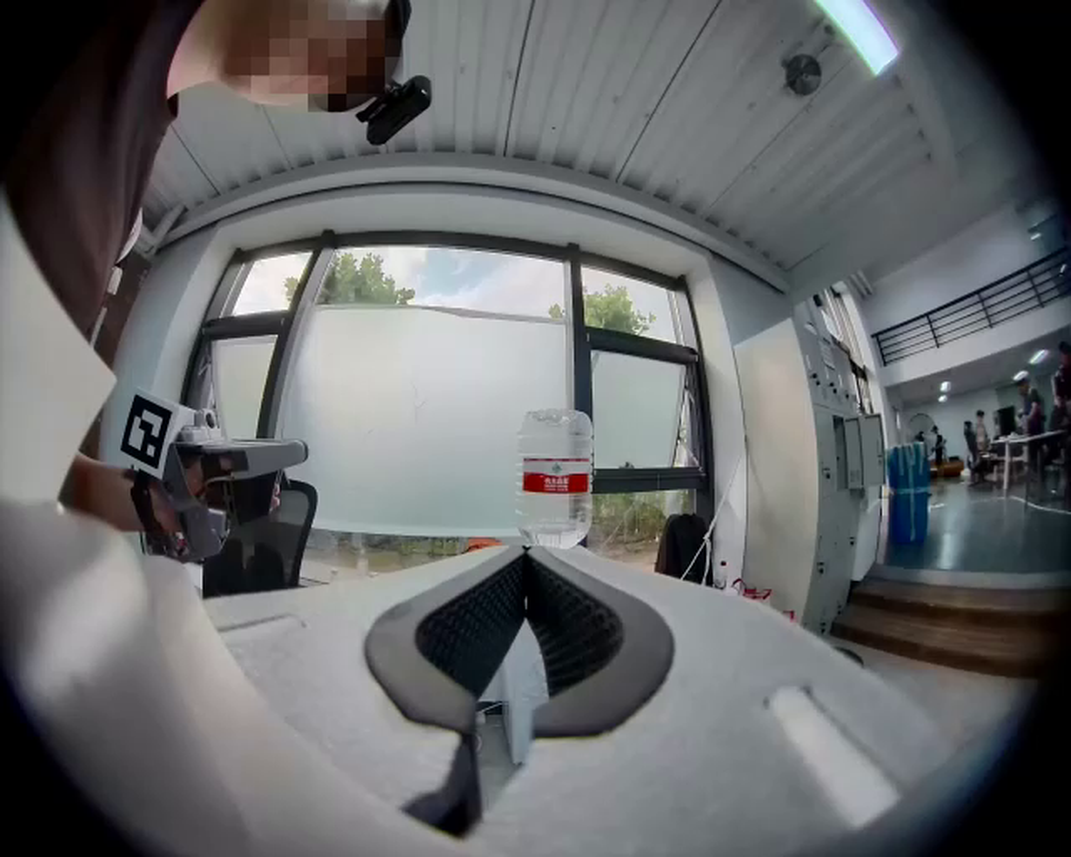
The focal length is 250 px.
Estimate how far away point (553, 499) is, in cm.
69.5
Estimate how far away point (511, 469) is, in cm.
127.2
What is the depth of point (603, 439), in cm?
137.3
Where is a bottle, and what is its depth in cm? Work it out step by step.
Position in the image: (556, 439)
Edge pixels: (517, 478), (591, 478)
Size in the image = 591 - 517 = 74 px
Actual size: about 21.9 cm
Depth = focal length * actual size / size in the image = 250 * 21.9 / 74 = 74.0 cm
